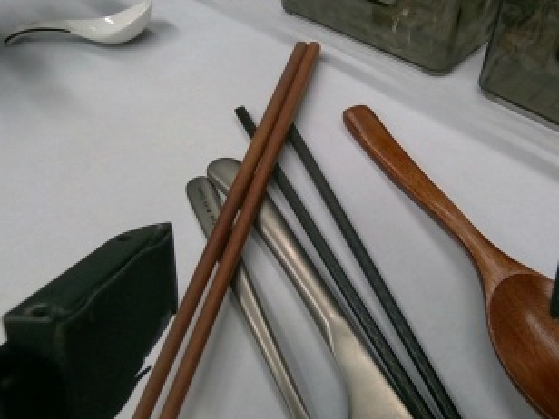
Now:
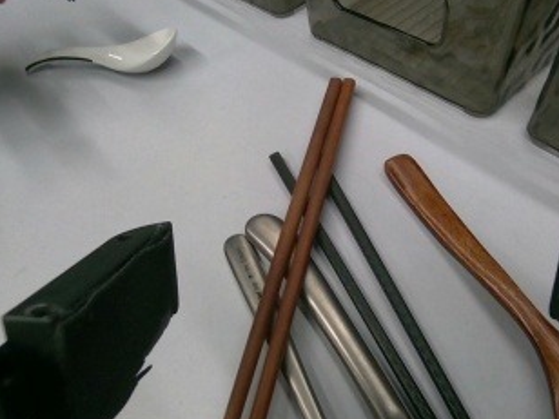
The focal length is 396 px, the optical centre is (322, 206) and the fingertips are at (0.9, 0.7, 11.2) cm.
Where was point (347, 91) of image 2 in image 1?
[312, 53]
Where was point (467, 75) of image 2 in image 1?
[422, 36]
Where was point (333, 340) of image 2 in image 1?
[281, 260]
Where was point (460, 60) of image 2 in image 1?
[414, 22]
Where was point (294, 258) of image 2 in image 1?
[250, 192]
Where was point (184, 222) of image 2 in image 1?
[150, 168]
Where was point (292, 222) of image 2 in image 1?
[250, 162]
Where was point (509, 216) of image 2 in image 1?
[457, 156]
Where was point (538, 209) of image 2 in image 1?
[485, 151]
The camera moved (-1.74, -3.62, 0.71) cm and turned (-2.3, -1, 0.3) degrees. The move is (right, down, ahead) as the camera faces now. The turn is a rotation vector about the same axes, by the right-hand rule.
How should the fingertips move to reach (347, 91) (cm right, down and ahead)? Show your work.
Match in image 1: (312, 53)
Lens distortion: small
Corrected for the turn = (312, 53) rotated by (2.3, 1, -0.3) degrees = (318, 35)
Parallax in y = 35 - 91 = -56 px
Pixels from centre = 35 - 206 = -171 px
Depth = (focal length · move down - pixels from centre · move ahead) / parallax = (396 · (-3.62) - (-171) · 0.71) / (-56) = (-1433.52 - (-121.41)) / (-56) = -1312.11 / (-56) = 23.4 cm
Right of the camera = (x - centre x) · depth / focal length = (347 - 322) · 23.4 / 396 = 1.5 cm
Down from the camera = (y - centre y) · depth / focal length = (91 - 206) · 23.4 / 396 = -6.8 cm
From the fingertips = (right, down, depth) - fingertips = (1.5, -6.8, 23.4) - (0.9, 0.7, 11.2) = (0.6, -7.5, 12.2) cm
Between the fingers? no
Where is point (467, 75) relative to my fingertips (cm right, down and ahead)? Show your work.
Match in image 1: (422, 36)
Lens distortion: small
Corrected for the turn = (422, 36) rotated by (2.3, 1, -0.3) degrees = (430, 15)
Parallax in y = 15 - 75 = -60 px
Pixels from centre = 15 - 206 = -191 px
Depth = (focal length · move down - pixels from centre · move ahead) / parallax = (396 · (-3.62) - (-191) · 0.71) / (-60) = (-1433.52 - (-135.61)) / (-60) = -1297.91 / (-60) = 21.6 cm
Right of the camera = (x - centre x) · depth / focal length = (467 - 322) · 21.6 / 396 = 7.9 cm
Down from the camera = (y - centre y) · depth / focal length = (75 - 206) · 21.6 / 396 = -7.1 cm
From the fingertips = (right, down, depth) - fingertips = (7.9, -7.1, 21.6) - (0.9, 0.7, 11.2) = (7.0, -7.8, 10.4) cm
Between the fingers? no
